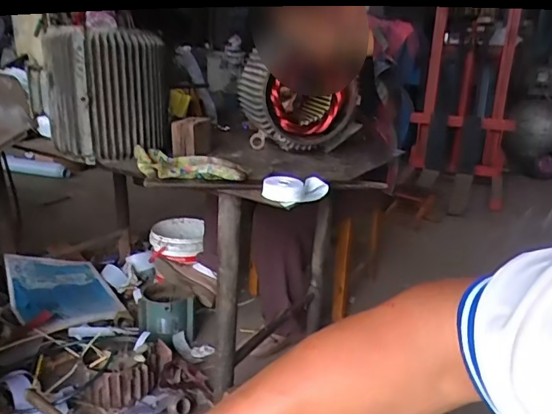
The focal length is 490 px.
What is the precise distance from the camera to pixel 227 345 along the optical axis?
110.9cm

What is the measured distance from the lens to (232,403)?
14.27 inches

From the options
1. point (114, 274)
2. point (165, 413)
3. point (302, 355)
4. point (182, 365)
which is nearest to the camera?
point (302, 355)

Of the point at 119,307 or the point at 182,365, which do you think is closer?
the point at 182,365

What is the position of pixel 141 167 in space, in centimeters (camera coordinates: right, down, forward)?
(-29.0, -8.5, 104.9)

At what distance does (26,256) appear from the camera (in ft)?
5.45

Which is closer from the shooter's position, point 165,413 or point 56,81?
point 56,81

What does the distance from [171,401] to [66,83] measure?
2.660ft

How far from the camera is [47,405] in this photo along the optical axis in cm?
113.1

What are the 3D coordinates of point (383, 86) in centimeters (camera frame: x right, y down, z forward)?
(31.0, -34.7, 139.9)

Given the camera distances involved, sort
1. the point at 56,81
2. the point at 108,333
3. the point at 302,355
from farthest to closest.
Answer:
the point at 108,333, the point at 56,81, the point at 302,355

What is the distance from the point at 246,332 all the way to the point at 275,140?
2.343 feet

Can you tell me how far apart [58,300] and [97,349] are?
0.37m

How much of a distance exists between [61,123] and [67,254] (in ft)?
3.32

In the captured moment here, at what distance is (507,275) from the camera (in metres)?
0.31

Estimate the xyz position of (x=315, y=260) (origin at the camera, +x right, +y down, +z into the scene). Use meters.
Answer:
(0.117, 0.161, 1.454)

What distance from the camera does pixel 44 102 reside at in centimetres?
111.6

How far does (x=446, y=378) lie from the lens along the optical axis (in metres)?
0.35

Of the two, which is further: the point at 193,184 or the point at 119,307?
the point at 119,307

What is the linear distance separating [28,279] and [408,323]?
1.55 meters

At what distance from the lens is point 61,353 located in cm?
142.3

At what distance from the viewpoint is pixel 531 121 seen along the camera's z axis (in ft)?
7.42

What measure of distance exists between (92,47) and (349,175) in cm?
63.8
